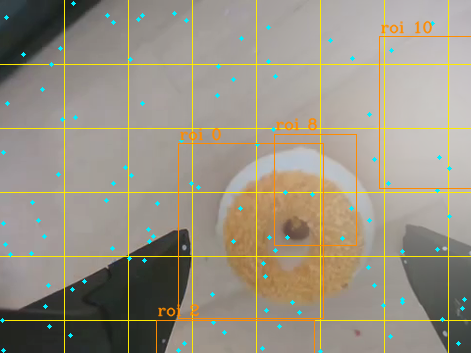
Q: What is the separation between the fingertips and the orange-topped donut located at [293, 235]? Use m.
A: 0.018
